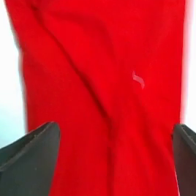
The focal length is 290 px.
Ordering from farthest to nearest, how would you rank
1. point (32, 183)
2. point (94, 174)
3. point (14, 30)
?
point (94, 174) → point (14, 30) → point (32, 183)

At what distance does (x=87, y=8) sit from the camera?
0.330m

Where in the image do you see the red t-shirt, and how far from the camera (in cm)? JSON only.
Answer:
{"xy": [102, 65], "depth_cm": 34.4}

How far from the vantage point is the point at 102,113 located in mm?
353

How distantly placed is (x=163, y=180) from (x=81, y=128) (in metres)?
0.146

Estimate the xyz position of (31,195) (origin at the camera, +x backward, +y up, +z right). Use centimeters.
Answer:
(-11.1, -3.7, -2.5)

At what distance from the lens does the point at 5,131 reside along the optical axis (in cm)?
30.9

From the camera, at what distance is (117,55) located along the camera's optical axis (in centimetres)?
35.3

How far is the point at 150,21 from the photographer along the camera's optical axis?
0.369 meters

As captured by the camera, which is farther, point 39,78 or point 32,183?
point 39,78

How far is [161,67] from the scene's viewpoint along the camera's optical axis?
1.266 ft

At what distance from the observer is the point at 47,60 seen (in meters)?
0.318

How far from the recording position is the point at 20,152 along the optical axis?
0.339 ft

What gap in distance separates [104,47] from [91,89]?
53 millimetres

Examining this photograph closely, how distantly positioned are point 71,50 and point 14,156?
0.239 m

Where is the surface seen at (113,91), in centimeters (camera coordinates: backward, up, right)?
(-35.4, 0.9, 2.0)

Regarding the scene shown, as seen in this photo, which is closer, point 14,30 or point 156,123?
point 14,30

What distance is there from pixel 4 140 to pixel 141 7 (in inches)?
8.90
